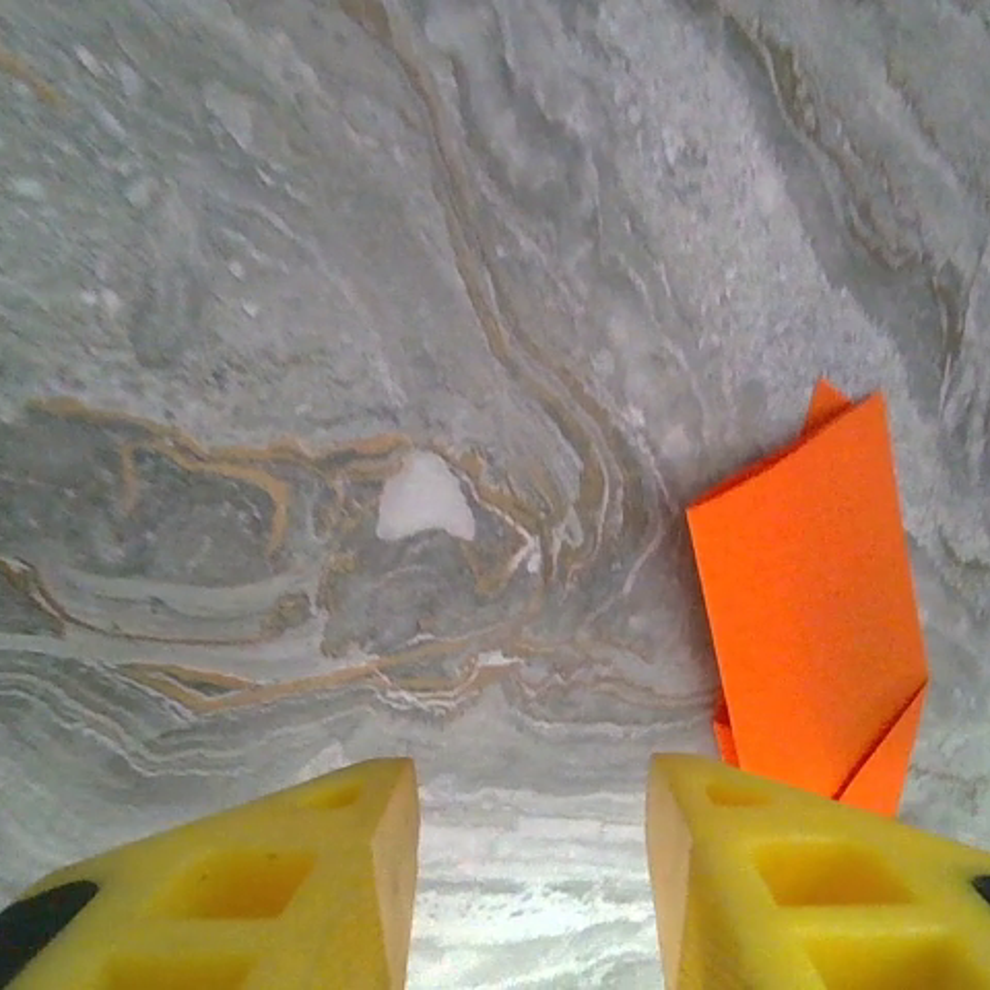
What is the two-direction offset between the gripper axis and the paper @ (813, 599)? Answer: You'd move 7.8 centimetres to the right and 4.8 centimetres down.
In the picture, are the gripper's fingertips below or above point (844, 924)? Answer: In the picture, the gripper's fingertips are above point (844, 924).
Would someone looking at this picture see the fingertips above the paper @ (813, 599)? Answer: No.
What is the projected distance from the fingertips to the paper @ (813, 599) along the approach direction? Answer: Roughly 11.8 centimetres.
